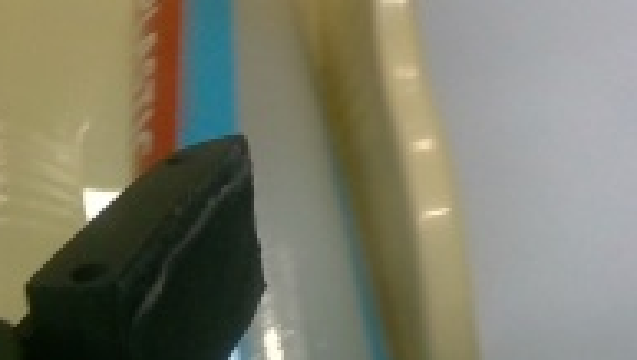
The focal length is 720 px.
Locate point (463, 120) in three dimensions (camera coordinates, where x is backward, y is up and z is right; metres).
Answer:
(-0.305, 0.026, 0.063)

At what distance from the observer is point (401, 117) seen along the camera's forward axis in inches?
6.11

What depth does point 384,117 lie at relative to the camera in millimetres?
160

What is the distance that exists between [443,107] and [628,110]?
8.6cm

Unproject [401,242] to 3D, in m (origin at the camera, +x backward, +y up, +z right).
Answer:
(-0.155, -0.013, 0.018)

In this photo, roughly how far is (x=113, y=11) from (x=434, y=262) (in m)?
0.21

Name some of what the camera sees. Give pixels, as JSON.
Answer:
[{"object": "bottle", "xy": [295, 298]}]

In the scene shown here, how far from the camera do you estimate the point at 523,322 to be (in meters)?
0.30

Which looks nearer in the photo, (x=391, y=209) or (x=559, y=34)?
(x=391, y=209)

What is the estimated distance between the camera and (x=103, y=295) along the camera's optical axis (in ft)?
0.23

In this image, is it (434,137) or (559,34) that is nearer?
(434,137)

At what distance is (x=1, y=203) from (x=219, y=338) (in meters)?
0.24

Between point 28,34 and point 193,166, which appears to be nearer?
point 193,166

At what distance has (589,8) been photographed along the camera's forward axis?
1.024 ft

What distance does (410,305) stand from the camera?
0.15 m

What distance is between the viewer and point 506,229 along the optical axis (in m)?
0.30

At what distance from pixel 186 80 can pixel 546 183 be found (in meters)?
0.17

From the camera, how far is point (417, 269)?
146 millimetres
